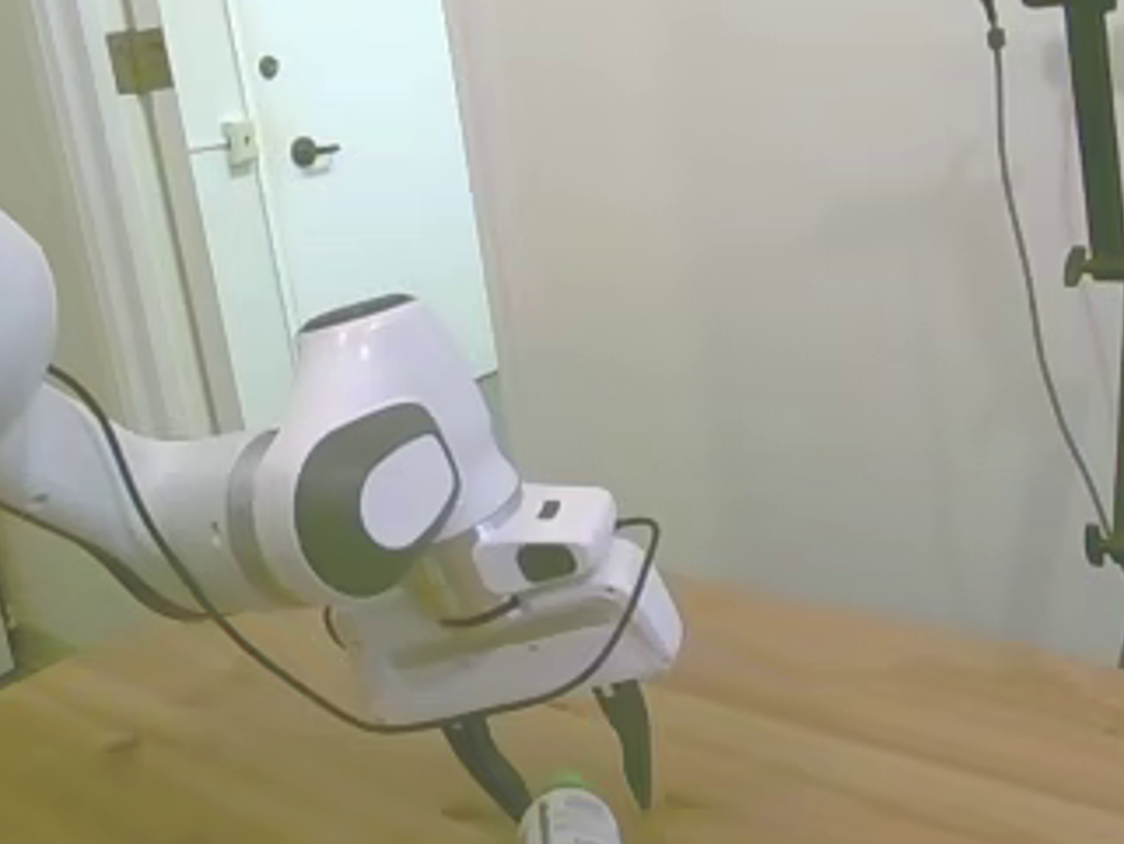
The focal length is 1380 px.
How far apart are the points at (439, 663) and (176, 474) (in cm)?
19.9
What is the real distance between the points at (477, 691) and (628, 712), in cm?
8.9
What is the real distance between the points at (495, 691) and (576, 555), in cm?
12.0
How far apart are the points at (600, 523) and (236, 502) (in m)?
0.202
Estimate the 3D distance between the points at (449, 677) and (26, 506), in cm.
27.1
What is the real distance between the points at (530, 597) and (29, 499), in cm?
26.7
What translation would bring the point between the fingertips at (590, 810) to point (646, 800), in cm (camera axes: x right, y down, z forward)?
3.3, -1.5, -2.7
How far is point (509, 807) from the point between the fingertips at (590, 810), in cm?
5.0
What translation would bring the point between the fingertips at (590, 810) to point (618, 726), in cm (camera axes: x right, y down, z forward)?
1.6, -6.3, -4.4
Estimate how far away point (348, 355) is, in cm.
71.2
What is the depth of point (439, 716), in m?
0.837
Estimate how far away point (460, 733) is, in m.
0.839
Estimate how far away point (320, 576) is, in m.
0.659
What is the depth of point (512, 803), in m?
0.852
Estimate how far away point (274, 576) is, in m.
0.671
